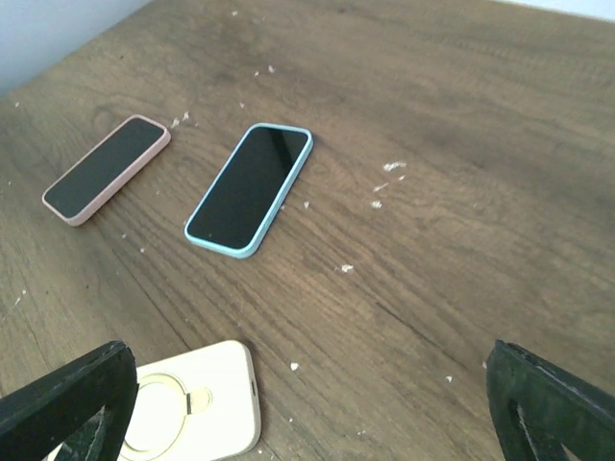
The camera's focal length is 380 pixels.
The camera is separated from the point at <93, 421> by 8.2cm.
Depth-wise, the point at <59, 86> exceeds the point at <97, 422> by 50.4cm.
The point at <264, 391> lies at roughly 26.6cm from the camera.
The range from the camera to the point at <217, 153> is 41.5cm.
